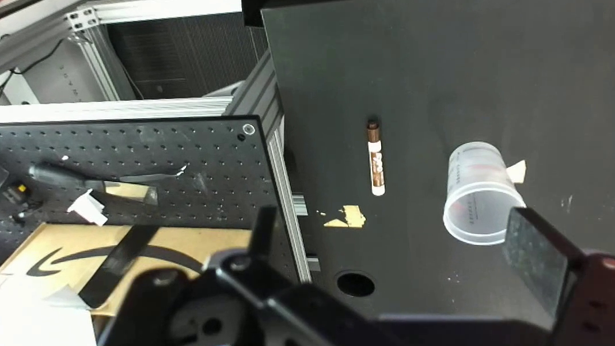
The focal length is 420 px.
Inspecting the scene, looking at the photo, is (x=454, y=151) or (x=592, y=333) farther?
(x=454, y=151)

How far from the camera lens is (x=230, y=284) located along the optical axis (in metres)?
0.108

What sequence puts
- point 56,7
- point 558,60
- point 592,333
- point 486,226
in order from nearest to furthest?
point 592,333, point 558,60, point 486,226, point 56,7

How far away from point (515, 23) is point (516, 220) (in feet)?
1.287

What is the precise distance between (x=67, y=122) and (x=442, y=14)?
493 millimetres

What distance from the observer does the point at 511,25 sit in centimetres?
46.6

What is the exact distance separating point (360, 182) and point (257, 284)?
1.813ft

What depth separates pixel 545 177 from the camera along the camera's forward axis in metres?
0.584

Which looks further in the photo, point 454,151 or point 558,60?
point 454,151

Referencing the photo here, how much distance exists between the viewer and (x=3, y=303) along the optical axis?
1.859 feet

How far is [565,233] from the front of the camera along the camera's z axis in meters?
0.640

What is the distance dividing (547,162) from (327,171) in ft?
1.000

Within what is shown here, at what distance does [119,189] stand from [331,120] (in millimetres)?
319

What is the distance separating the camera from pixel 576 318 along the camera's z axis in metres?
0.087

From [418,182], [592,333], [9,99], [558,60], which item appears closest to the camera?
[592,333]

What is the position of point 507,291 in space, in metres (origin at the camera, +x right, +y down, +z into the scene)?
(0.357, 0.211, 0.750)

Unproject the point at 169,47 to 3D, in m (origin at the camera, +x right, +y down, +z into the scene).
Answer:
(-0.409, -0.372, 1.259)

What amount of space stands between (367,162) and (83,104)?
41.0 centimetres

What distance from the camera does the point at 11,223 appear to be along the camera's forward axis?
28.54 inches

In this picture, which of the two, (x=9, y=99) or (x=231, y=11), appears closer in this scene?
(x=9, y=99)

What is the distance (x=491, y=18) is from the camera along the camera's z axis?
46.5 centimetres

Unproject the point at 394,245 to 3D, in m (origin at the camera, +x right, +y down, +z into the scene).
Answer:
(0.150, 0.125, 0.727)

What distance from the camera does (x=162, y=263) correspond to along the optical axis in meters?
0.576
